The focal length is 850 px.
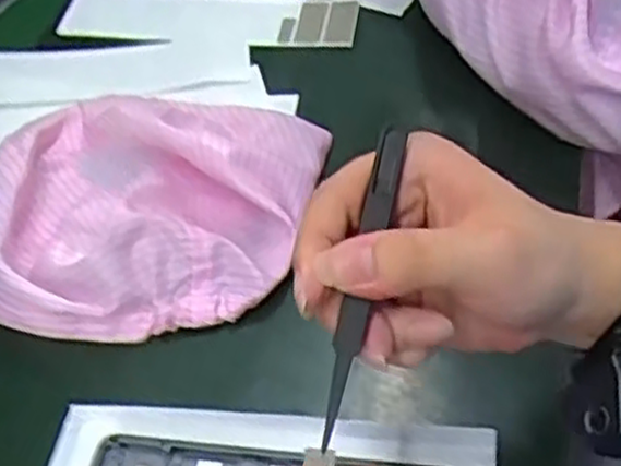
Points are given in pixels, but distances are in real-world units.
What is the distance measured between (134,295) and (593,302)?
23.3 cm

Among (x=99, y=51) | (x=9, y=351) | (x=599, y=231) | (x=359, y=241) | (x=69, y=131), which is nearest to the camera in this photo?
(x=359, y=241)

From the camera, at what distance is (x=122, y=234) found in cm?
44.3

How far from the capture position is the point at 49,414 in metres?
0.42

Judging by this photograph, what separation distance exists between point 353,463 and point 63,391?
154 millimetres

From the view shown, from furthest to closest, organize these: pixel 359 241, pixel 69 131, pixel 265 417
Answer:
pixel 69 131, pixel 265 417, pixel 359 241

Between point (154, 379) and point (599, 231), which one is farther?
point (154, 379)

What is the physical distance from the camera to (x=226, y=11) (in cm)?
66.5

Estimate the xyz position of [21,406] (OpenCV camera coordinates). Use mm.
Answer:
(-144, 86, 428)

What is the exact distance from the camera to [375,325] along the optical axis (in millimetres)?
293

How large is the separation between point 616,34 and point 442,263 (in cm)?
23.4

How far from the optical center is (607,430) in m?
0.31

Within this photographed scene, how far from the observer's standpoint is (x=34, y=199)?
0.51 meters

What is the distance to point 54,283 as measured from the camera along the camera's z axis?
44.5cm

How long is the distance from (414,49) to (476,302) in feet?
1.10

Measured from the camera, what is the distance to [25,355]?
44.8cm

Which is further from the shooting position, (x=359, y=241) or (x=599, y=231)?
(x=599, y=231)

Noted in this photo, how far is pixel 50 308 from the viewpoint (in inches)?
17.16

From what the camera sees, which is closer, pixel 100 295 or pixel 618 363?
pixel 618 363

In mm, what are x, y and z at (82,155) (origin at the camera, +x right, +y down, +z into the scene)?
(-144, -49, 543)

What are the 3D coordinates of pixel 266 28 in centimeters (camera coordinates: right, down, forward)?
(-3.3, -15.3, 64.2)

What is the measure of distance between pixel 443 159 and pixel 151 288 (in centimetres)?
20.0

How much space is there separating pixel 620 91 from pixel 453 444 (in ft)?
0.67
